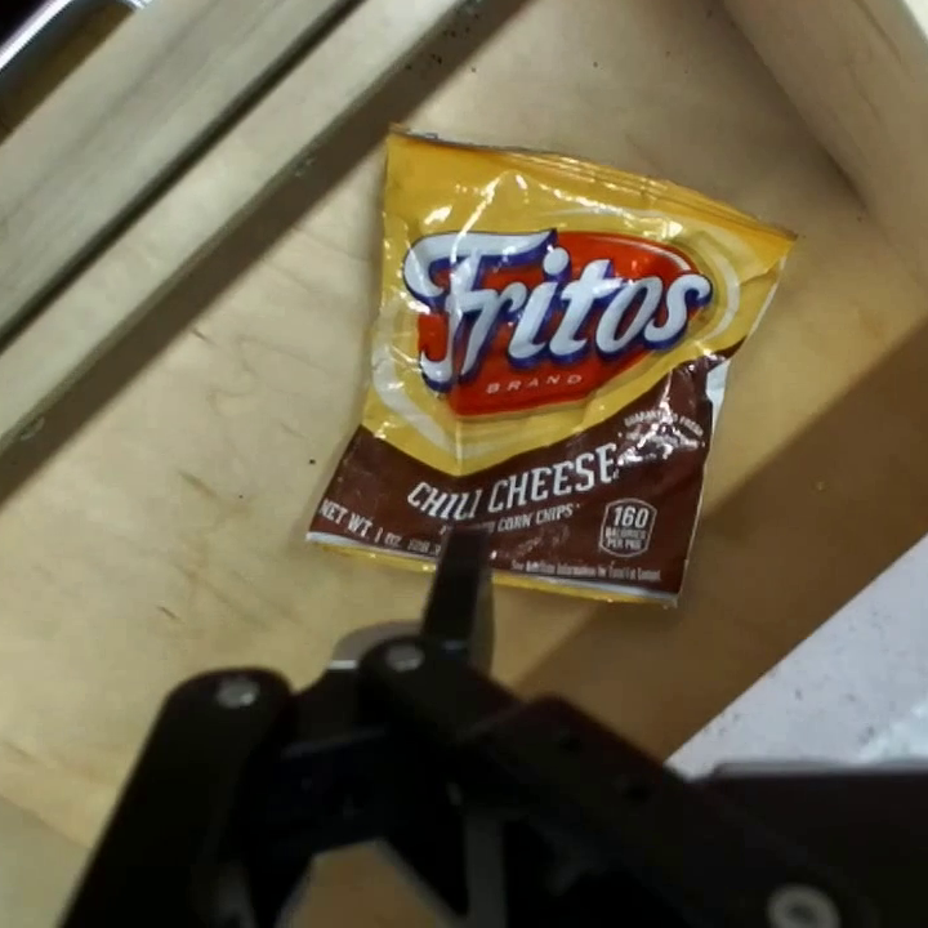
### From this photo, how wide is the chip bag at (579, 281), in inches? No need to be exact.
4 inches

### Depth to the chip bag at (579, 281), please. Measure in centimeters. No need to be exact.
28 centimeters

